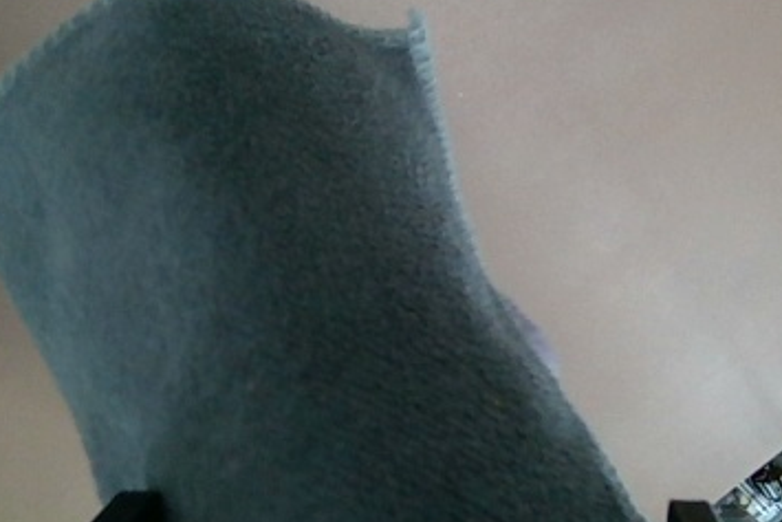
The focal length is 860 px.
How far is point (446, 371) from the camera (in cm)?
15.0
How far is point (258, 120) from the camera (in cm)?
16.8
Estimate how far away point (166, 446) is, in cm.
15.4
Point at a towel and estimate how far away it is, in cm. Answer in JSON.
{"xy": [307, 410], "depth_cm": 14.5}
